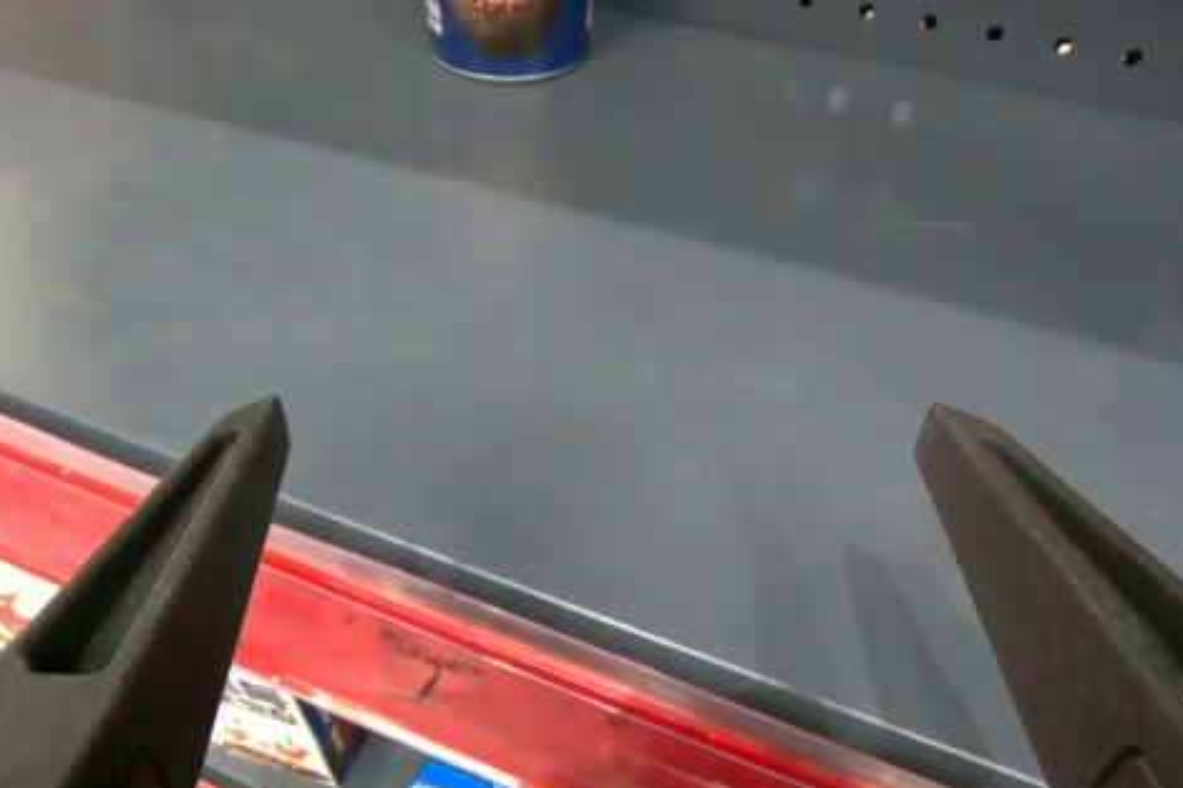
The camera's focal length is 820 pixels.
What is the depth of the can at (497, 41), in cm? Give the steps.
Actual size ~ 5.6 cm
Endpoints: (431, 41), (587, 41)
Size in the image = 587 - 431 = 156 px
Distance from the camera = focal length * actual size / size in the image = 820 * 5.6 / 156 = 29.4 cm
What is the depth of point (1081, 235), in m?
0.226
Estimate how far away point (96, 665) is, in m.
0.078
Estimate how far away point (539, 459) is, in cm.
18.3
